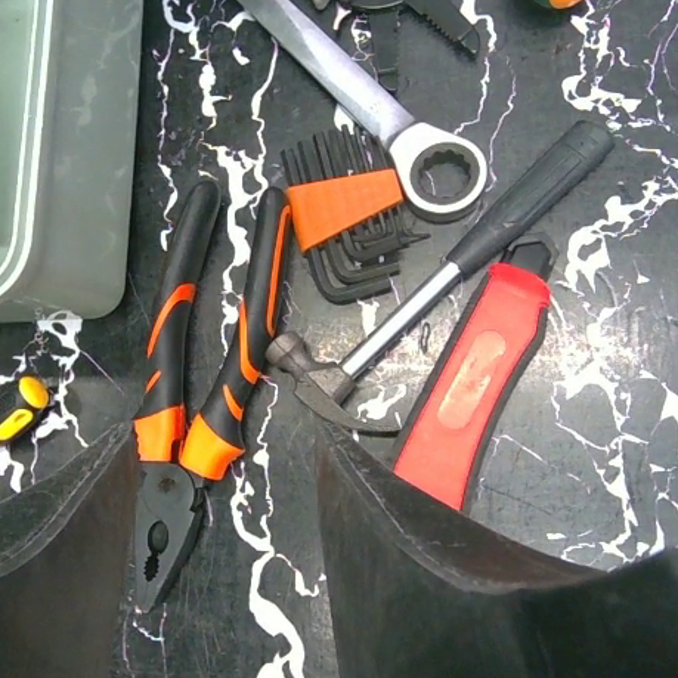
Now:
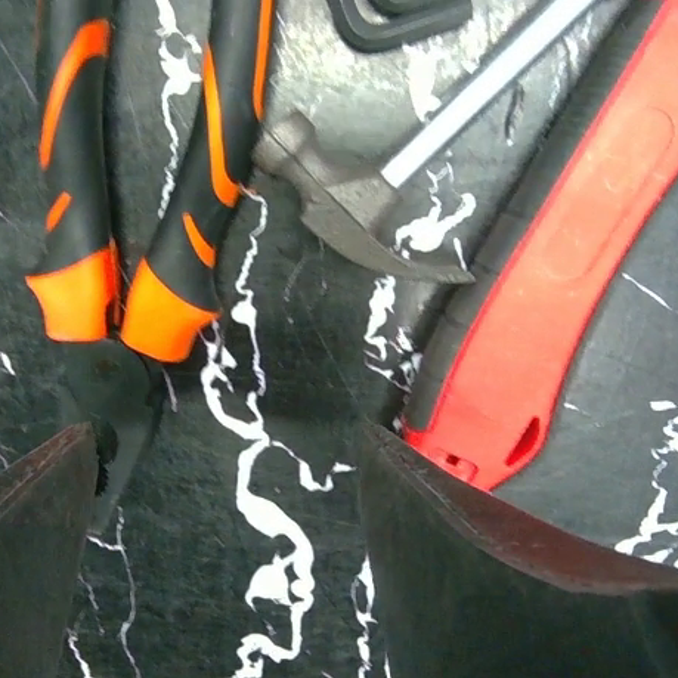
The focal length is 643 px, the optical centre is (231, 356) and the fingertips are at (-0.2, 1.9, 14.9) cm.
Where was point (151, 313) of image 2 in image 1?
[199, 445]
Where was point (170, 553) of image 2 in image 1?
[197, 646]
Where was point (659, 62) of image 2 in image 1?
[491, 306]
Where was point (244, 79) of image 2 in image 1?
[261, 310]
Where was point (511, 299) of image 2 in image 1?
[420, 440]
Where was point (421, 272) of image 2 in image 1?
[365, 424]
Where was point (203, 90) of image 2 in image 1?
[239, 317]
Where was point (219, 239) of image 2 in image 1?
[245, 404]
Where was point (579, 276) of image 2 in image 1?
[463, 427]
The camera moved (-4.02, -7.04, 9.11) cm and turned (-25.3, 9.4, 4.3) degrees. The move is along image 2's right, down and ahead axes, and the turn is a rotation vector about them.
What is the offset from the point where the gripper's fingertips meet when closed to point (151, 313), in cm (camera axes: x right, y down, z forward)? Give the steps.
Match in image 1: (199, 445)
Lens distortion: small
Without the rotation = (199, 445) rotated by (25.3, -9.4, -4.3) degrees = (82, 159)
Disparity in y = 159 - 313 = -154 px
Pixels from centre = 159 - 356 = -197 px
Depth = (focal length × move down - pixels from centre × move ahead) / disparity = (643 × (-7.04) - (-197) × 9.11) / (-154) = (-4526.72 - (-1794.67)) / (-154) = -2732.05 / (-154) = 17.7 cm
Right of the camera = (x - centre x) × depth / focal length = (151 - 231) × 17.7 / 643 = -2.2 cm
Down from the camera = (y - centre y) × depth / focal length = (313 - 356) × 17.7 / 643 = -1.2 cm
From the fingertips = (right, down, depth) - fingertips = (-2.2, -1.2, 17.7) - (-0.2, 1.9, 14.9) = (-2.0, -3.1, 2.8) cm
Would closing now pinch that exact spot? no
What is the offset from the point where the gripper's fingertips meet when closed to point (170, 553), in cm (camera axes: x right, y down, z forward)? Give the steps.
Match in image 1: (197, 646)
Lens distortion: small
Without the rotation = (197, 646) rotated by (25.3, -9.4, -4.3) degrees = (106, 352)
Disparity in y = 352 - 553 = -201 px
Pixels from centre = 352 - 356 = -4 px
Depth = (focal length × move down - pixels from centre × move ahead) / disparity = (643 × (-7.04) - (-4) × 9.11) / (-201) = (-4526.72 - (-36.44)) / (-201) = -4490.28 / (-201) = 22.3 cm
Right of the camera = (x - centre x) × depth / focal length = (170 - 231) × 22.3 / 643 = -2.1 cm
Down from the camera = (y - centre y) × depth / focal length = (553 - 356) × 22.3 / 643 = 6.8 cm
From the fingertips = (right, down, depth) - fingertips = (-2.1, 6.8, 22.3) - (-0.2, 1.9, 14.9) = (-1.9, 4.9, 7.4) cm
Would closing now pinch that exact spot? no
